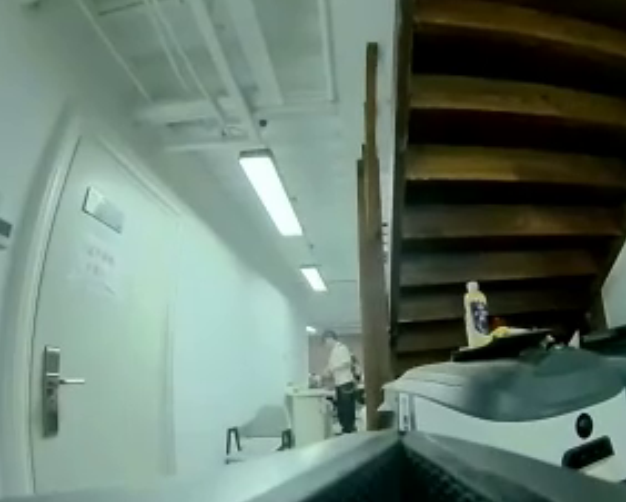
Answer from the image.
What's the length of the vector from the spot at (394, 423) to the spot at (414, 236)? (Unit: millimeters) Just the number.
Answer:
806
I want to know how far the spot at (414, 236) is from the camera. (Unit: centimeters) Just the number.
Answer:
140.9
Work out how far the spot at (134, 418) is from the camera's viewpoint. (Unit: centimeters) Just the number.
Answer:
168.6
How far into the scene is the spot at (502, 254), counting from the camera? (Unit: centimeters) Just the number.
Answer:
155.7
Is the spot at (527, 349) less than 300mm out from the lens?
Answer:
No.
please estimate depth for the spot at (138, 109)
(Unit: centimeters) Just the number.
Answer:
185.7
